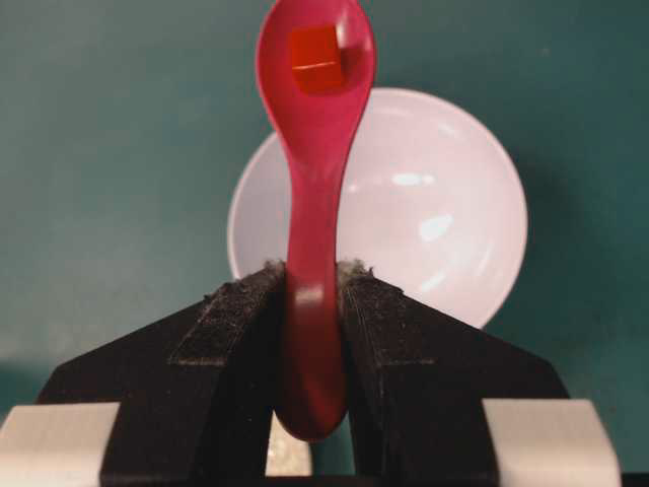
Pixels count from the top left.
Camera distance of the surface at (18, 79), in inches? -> About 20.3 in from the camera.
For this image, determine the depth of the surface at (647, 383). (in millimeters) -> Its depth is about 349 mm.
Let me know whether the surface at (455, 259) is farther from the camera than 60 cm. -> no
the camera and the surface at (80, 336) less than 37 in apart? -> yes
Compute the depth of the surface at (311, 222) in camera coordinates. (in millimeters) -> 165 mm or so.
